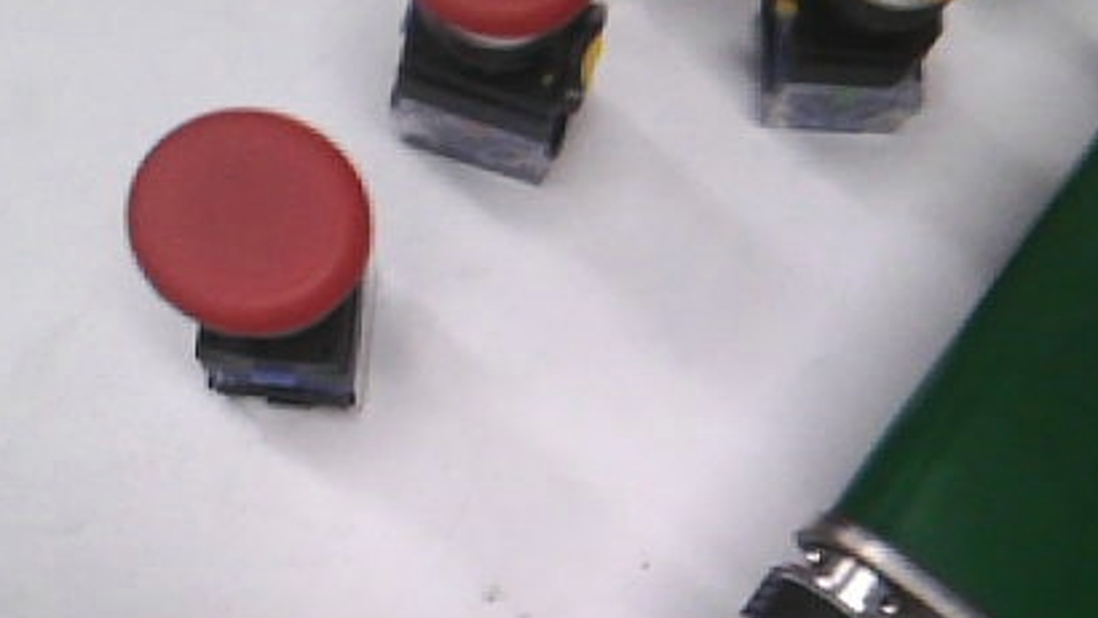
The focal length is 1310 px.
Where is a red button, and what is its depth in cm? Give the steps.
Pixel: (253, 220)
Edge pixels: (129, 223), (370, 223)
Apparent size = 370 - 129 = 241 px
Real size: about 3.7 cm
Depth = focal length * real size / apparent size = 1310 * 3.7 / 241 = 20.1 cm
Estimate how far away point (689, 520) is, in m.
0.293
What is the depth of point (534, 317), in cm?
29.5
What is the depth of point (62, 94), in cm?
28.7
